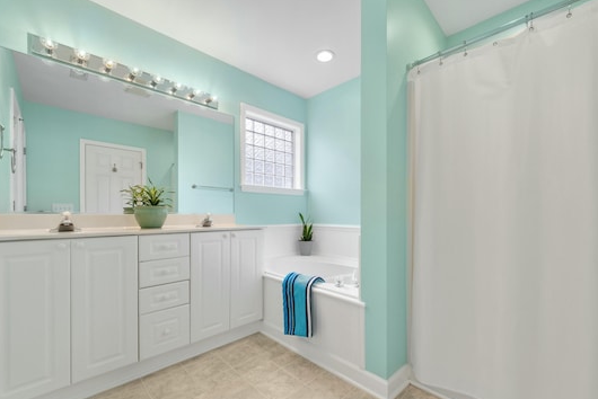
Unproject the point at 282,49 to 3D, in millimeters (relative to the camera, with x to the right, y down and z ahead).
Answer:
(-148, -1382, 2473)

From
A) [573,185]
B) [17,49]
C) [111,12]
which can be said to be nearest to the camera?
[573,185]

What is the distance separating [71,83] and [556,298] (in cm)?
308

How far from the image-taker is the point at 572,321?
40.8 inches

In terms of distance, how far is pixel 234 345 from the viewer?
204 centimetres

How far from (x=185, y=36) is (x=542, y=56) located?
2484 mm

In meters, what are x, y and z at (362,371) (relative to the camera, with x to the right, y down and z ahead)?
(0.39, 1.05, 1.49)

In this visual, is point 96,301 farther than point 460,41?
No

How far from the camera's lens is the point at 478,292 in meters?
1.30

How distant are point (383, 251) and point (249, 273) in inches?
48.0

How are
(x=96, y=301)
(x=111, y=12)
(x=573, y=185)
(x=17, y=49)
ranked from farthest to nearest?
(x=111, y=12) → (x=17, y=49) → (x=96, y=301) → (x=573, y=185)

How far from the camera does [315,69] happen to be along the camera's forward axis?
2799 millimetres

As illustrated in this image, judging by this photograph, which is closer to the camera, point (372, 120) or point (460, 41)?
point (372, 120)

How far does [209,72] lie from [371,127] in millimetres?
1818

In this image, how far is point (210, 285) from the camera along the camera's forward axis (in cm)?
195

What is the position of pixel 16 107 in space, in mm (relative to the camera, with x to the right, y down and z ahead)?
(-1774, -570, 1689)

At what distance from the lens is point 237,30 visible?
7.37ft

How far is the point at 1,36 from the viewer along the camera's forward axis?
166 centimetres

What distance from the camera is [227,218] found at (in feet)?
8.49

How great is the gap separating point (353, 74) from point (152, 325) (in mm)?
2952

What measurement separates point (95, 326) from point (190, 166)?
138 cm

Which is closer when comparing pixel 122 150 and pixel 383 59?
pixel 383 59

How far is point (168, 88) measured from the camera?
229 cm
